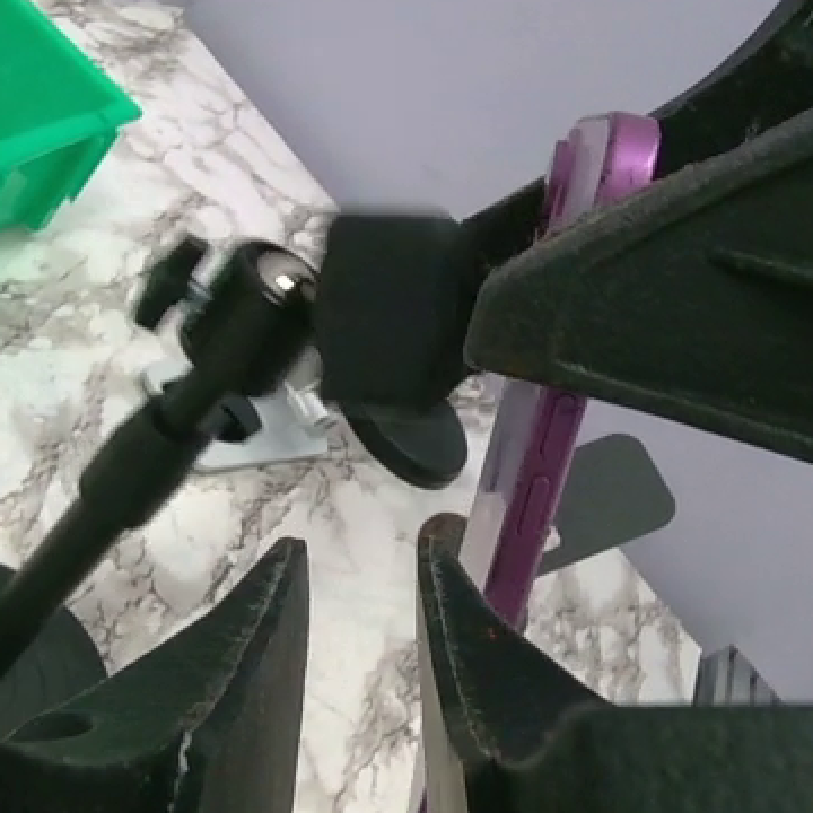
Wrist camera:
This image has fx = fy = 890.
How far does the phone at (604, 163) sit from the gripper fingertips?
1: 4.4 centimetres
2: 7.3 centimetres

2: 7.3 centimetres

